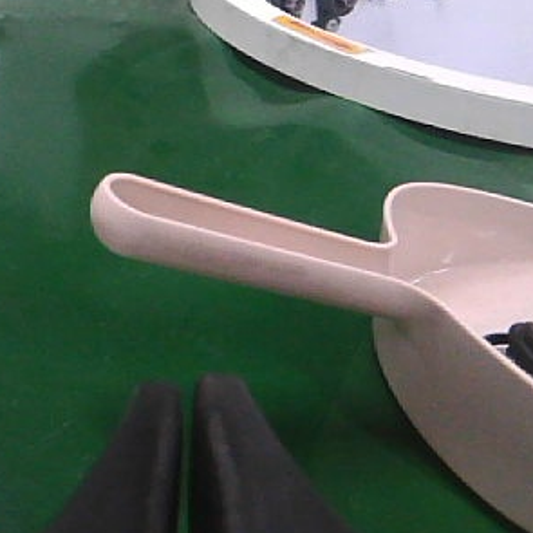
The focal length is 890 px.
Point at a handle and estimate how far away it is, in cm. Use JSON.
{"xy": [145, 219], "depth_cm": 27.6}
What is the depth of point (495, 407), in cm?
29.2
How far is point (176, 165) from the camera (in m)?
0.533
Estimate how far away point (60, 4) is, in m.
0.784
